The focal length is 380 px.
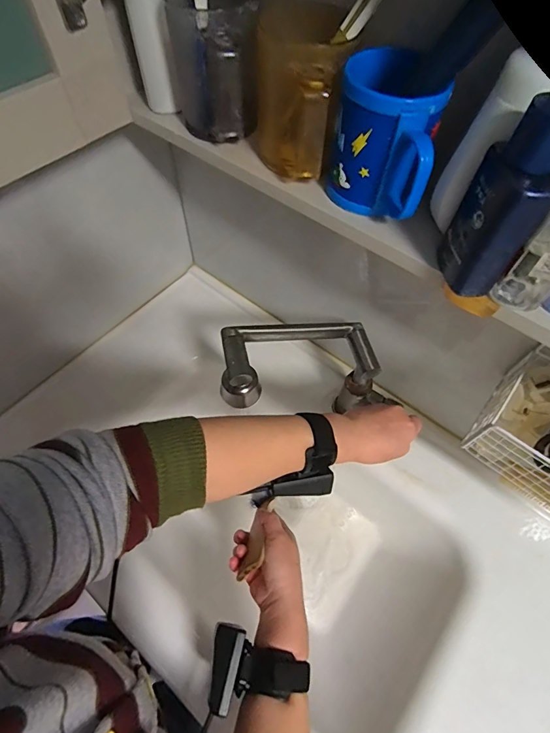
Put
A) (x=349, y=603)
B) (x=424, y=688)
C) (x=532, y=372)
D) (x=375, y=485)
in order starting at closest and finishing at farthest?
(x=532, y=372) → (x=424, y=688) → (x=349, y=603) → (x=375, y=485)

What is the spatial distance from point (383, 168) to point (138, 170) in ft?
1.210

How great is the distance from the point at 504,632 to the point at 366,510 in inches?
9.22

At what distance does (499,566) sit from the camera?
50.9 cm

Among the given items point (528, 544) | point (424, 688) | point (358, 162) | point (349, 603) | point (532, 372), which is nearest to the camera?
point (358, 162)

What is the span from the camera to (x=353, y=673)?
1.660ft

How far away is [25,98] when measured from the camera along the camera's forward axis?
1.107 ft

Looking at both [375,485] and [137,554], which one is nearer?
[137,554]

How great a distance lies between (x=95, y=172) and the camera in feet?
1.593

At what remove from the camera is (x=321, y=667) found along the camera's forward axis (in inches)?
20.95

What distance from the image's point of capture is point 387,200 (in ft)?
1.013

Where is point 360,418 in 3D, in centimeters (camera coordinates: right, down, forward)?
(9.3, 5.6, 41.6)

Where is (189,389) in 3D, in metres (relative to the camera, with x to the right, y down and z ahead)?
(-0.146, 0.040, 0.657)

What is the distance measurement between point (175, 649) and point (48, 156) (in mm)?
554

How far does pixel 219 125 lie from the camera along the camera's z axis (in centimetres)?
36.7

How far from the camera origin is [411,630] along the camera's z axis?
1.660 feet

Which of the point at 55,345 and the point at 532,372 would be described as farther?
the point at 55,345

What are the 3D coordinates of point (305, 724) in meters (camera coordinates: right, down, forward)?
(0.027, 0.319, 0.341)

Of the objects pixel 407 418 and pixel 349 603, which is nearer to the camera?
pixel 407 418

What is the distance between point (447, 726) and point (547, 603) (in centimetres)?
19.4

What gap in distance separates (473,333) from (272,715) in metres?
0.513

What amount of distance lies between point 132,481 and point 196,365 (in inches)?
16.06

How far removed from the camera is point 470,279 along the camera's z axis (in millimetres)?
270
